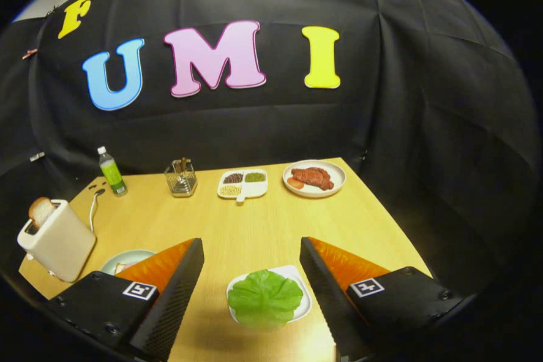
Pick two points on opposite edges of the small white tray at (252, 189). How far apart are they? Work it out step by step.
True span ~ 16.3 cm
Edges: (216, 188), (268, 184)
Span in the image = sqrt((268 - 216)**2 + (188 - 184)**2) = 52 px
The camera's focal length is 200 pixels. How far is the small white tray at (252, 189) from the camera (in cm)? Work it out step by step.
Depth = focal length * true span / span in the image = 200 * 16.3 / 52 = 62.7 cm
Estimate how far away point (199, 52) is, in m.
0.618
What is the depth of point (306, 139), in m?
0.813
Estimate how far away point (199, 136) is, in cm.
77.2
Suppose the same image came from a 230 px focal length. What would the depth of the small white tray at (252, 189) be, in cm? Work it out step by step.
Depth = focal length * true span / span in the image = 230 * 16.3 / 52 = 72.1 cm
